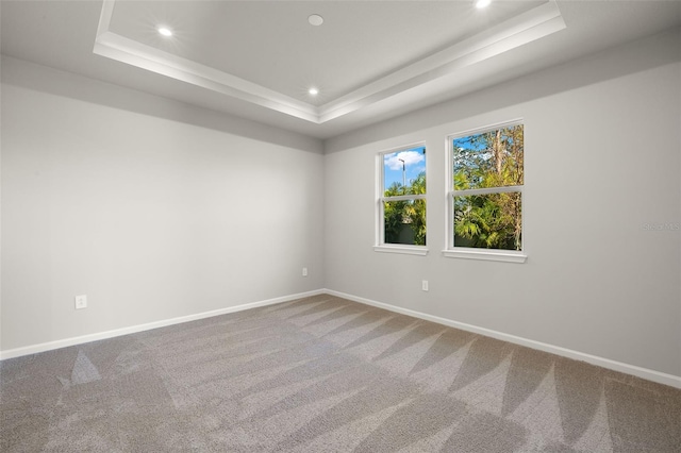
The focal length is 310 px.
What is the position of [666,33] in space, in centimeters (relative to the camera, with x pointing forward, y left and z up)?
(222, -236, 140)

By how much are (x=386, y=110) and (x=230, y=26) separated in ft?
6.38

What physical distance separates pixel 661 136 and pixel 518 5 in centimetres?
141

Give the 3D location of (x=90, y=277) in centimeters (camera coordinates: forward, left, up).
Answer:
(299, 243, -49)

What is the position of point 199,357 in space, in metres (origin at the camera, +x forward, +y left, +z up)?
(2.64, 1.21, -1.13)

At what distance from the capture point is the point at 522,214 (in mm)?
2930

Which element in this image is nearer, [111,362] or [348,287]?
[111,362]

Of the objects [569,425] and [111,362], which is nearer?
[569,425]

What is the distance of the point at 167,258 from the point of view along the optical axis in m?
3.47

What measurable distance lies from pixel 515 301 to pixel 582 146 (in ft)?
4.87

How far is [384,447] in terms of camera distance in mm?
1593

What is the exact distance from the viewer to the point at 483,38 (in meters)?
2.56

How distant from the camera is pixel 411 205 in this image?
4.04 meters

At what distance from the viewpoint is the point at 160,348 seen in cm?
283

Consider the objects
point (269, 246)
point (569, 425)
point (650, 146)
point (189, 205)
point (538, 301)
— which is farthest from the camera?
point (269, 246)

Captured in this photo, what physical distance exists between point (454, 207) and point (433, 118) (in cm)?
108

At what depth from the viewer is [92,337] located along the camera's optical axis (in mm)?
2975

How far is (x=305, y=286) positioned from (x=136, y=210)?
2.51 meters

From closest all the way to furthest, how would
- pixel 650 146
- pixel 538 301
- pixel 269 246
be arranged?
pixel 650 146 → pixel 538 301 → pixel 269 246

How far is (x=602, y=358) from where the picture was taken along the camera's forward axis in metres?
2.47

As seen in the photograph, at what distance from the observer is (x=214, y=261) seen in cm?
385

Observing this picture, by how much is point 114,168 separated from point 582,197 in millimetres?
4375

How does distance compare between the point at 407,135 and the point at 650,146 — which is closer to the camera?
the point at 650,146
